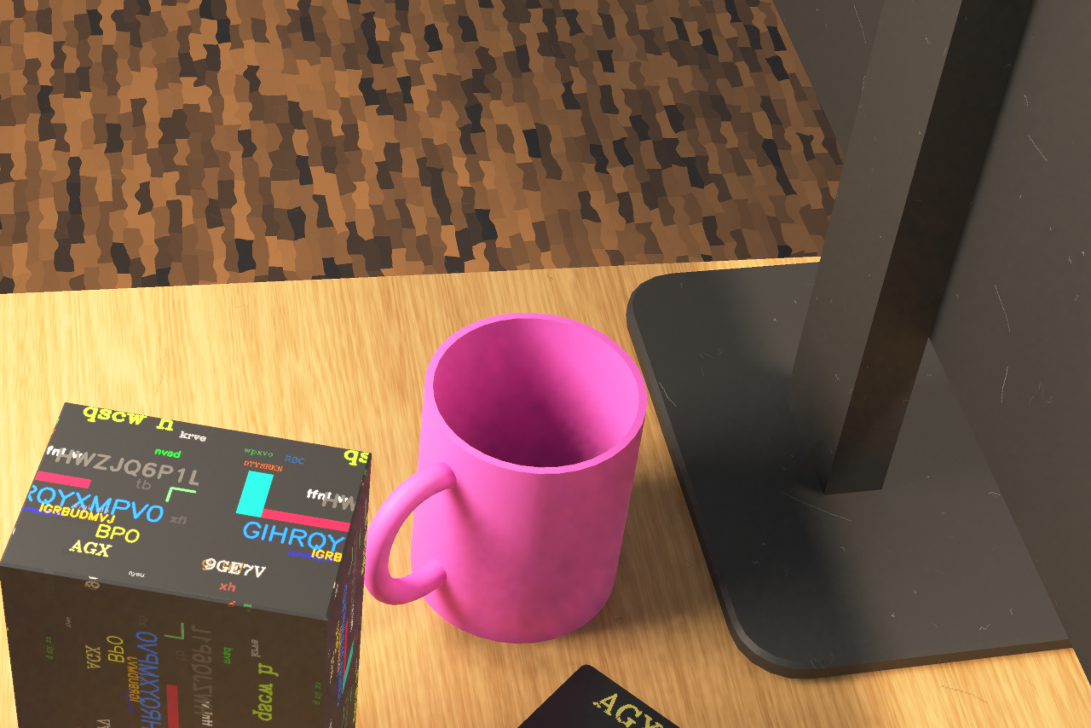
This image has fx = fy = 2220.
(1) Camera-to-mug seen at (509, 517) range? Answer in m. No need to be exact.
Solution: 0.8 meters
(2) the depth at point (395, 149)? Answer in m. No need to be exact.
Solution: 2.4 meters
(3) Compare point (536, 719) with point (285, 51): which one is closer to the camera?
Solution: Point (536, 719)
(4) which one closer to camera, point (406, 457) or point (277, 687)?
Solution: Point (277, 687)
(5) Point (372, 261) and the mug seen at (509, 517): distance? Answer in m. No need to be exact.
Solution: 1.5 meters
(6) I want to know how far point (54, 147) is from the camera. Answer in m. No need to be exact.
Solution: 2.4 meters
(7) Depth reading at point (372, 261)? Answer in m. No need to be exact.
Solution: 2.3 meters
